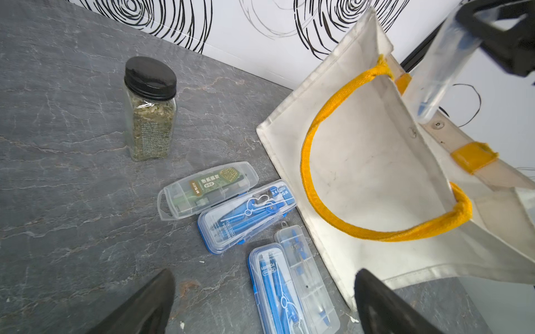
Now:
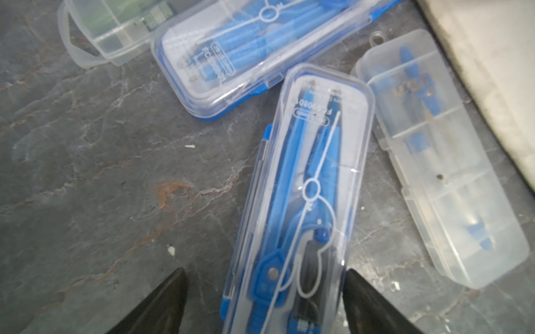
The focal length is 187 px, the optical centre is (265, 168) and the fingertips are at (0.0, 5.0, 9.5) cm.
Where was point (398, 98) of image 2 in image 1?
[291, 250]
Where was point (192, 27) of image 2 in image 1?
[218, 213]
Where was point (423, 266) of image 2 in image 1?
out of view
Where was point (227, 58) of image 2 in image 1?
[231, 228]
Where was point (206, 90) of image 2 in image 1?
[221, 241]
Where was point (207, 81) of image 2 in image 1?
[222, 237]
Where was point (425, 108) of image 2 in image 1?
[300, 256]
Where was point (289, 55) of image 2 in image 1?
[254, 228]
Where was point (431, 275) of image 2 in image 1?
out of view
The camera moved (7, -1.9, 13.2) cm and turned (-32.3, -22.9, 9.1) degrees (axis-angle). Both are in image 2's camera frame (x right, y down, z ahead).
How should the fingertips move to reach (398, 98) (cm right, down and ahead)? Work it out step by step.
Match in image 1: (291, 250)
Lens distortion: small, but non-square pixels can throw off triangulation
Estimated depth ≈ 10.0 cm
Right of the camera ≈ 7.1 cm
Down from the camera ≈ -3.5 cm
Offset = (right, down, depth) − fingertips = (7.1, -3.5, 10.0) − (0.0, 5.0, 9.5) = (7.1, -8.5, 0.5) cm
Between the fingers? no
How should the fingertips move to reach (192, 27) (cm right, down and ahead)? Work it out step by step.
Match in image 1: (218, 213)
Lens distortion: small
Corrected for the turn = (218, 213) rotated by (32.3, 22.9, -9.1) degrees = (294, 104)
Parallax in x = 294 − 192 = 102 px
Pixels from centre = 294 − 265 = 29 px
Depth = (focal length × move right − pixels from centre × move ahead) / parallax = (187 × 7 − 29 × 13.2) / 102 = (1309 − 382.8) / 102 = 926.2 / 102 = 9.1 cm
Right of the camera ≈ -3.5 cm
Down from the camera ≈ -6.4 cm
Offset = (right, down, depth) − fingertips = (-3.5, -6.4, 9.1) − (0.0, 5.0, 9.5) = (-3.5, -11.4, -0.4) cm
Between the fingers? no
